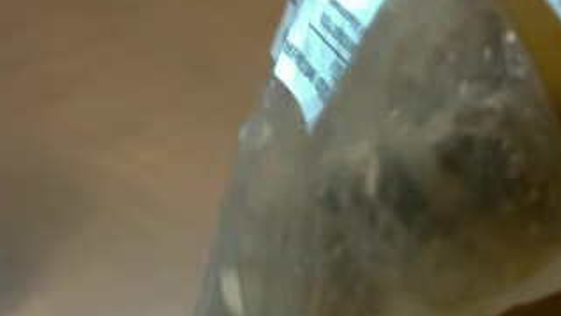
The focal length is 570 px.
Report the depth value at the surface at (221, 0). Answer in a sentence.
Its depth is about 419 millimeters.
Looking at this photo, what's the depth of the surface at (108, 219)? Tell me briefly.
Roughly 348 millimeters from the viewpoint.
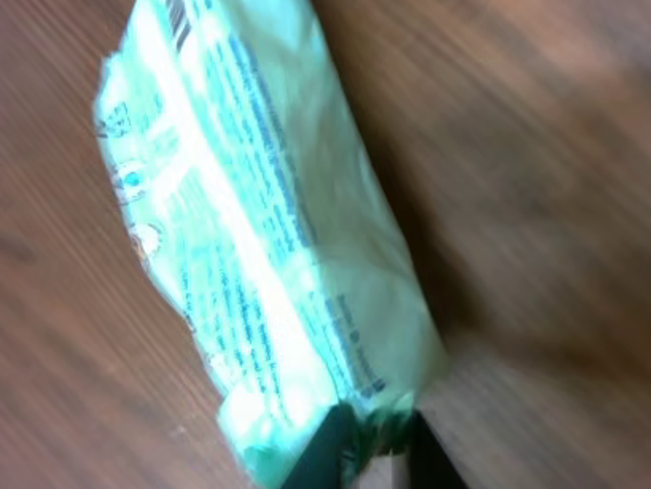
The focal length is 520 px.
Report the depth value at the surface at (288, 123). Answer in a sentence.
Its depth is about 92 millimeters.
Looking at this photo, what's the depth of the surface at (516, 289)? Tell me briefly.
Roughly 113 millimeters from the viewpoint.
